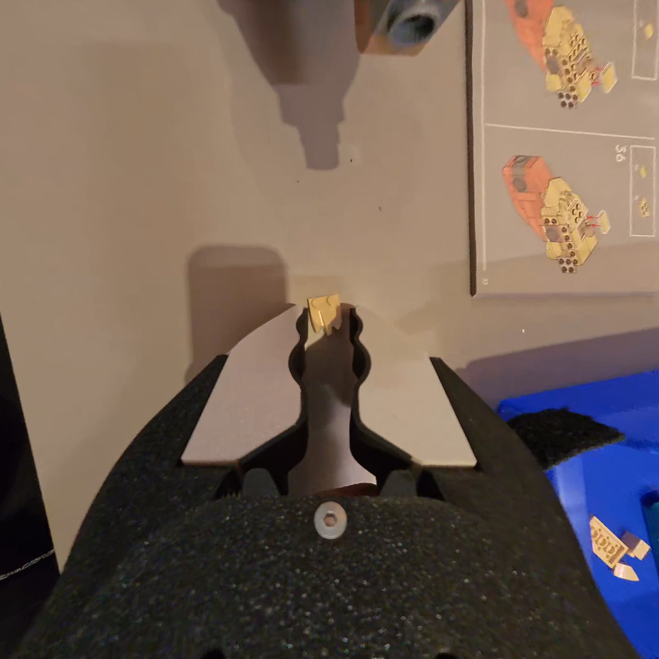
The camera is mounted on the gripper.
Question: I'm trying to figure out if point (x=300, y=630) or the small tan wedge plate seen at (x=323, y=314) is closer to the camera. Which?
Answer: point (x=300, y=630)

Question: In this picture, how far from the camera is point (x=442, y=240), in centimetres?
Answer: approx. 16cm

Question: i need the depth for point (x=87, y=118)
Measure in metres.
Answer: approx. 0.13m

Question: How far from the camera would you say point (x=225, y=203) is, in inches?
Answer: approx. 6in

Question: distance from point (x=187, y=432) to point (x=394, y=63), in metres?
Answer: approx. 0.20m

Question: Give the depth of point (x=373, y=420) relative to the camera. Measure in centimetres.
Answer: approx. 7cm

